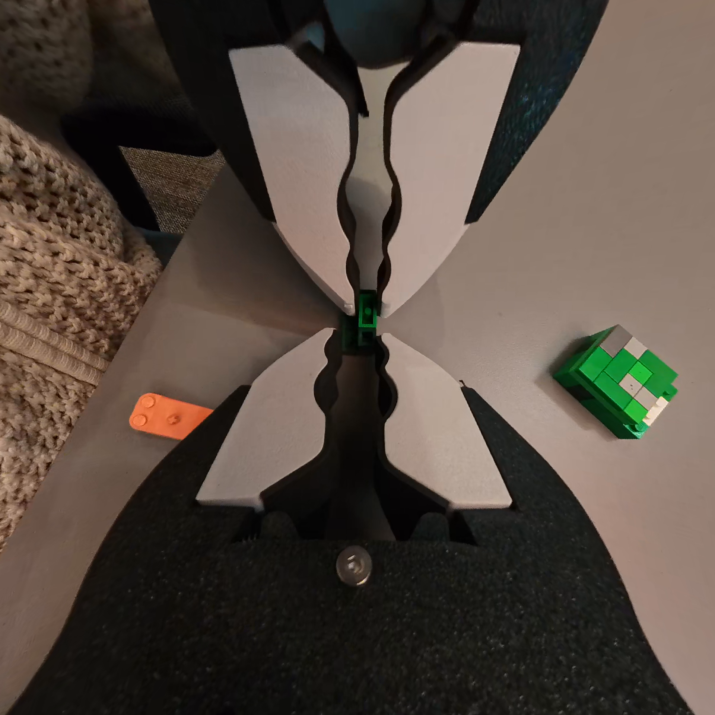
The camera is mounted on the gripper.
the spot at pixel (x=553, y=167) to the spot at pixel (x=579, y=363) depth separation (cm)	4.4
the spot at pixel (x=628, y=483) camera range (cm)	13.5
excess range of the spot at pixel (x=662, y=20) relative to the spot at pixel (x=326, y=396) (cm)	11.4
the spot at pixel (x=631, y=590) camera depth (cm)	12.4
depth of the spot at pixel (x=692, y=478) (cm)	13.6
